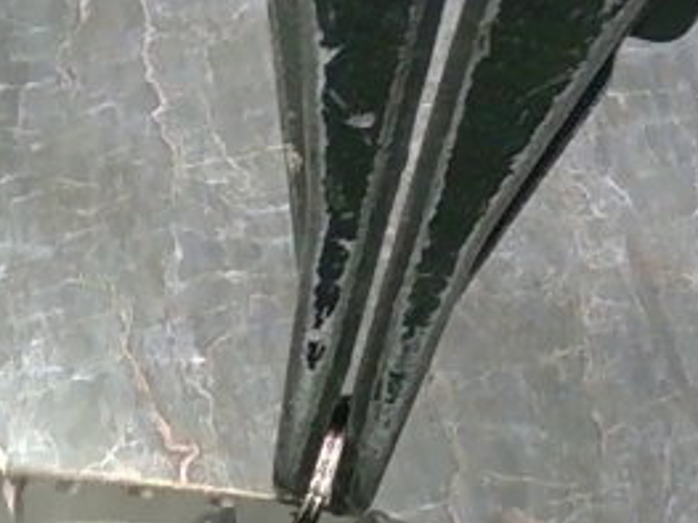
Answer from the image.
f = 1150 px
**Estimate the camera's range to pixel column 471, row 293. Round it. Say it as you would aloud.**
Forty-two centimetres

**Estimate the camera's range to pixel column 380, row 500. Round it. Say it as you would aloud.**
Thirty-eight centimetres

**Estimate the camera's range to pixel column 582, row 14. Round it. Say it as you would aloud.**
Twelve centimetres

